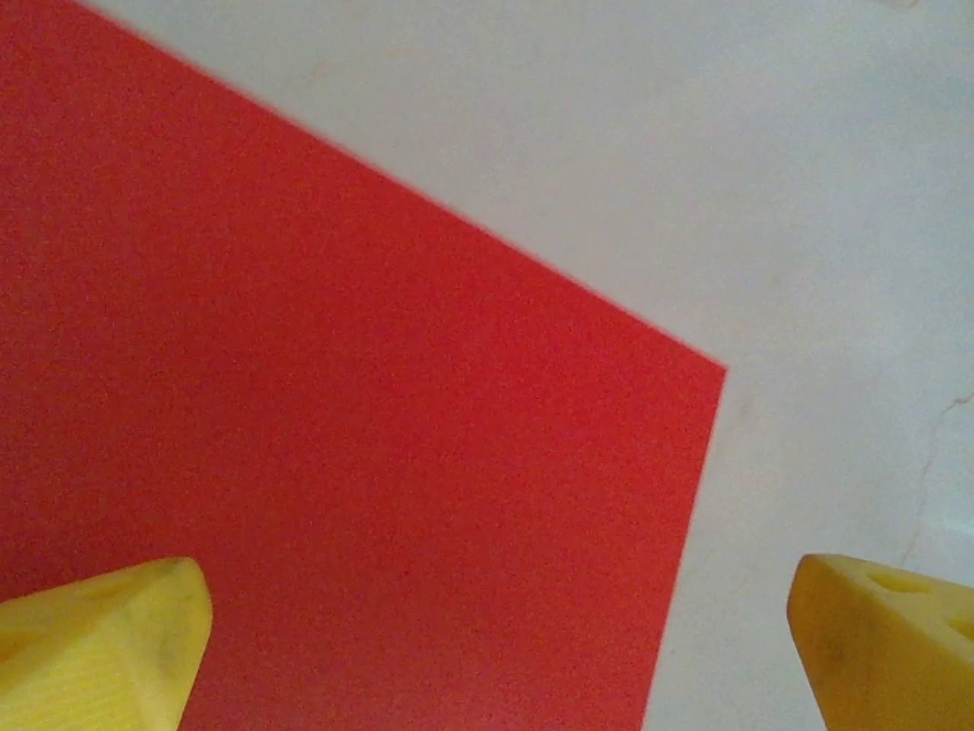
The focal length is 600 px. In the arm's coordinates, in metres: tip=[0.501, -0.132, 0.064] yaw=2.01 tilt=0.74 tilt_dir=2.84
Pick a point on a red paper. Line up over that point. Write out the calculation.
Red paper: at (420, 457)
Where the gripper would land: (396, 539)
Gap right in the picture: about 0.006 m
Gap up in the picture: about 0.017 m
Picture right, in the arm's axes = (cos(yaw), sin(yaw)) = (cos(2.01), sin(2.01)) = (-0.425, 0.905)
Picture up, in the arm's axes = (-sin(yaw), cos(yaw)) = (-0.905, -0.425)
Move = gap right * picture right + gap up * picture up = 0.006 * (-0.425, 0.905) + 0.017 * (-0.905, -0.425) = (-0.018, -0.002) m
New position = tip + move = (0.501, -0.132) + (-0.018, -0.002) = (0.483, -0.134) m
Distance to move = sqrt((-0.018)^2 + (-0.002)^2) = 0.018 m
Lined up before the move (within 0.02 m)? 0.018 < 0.02, so yes
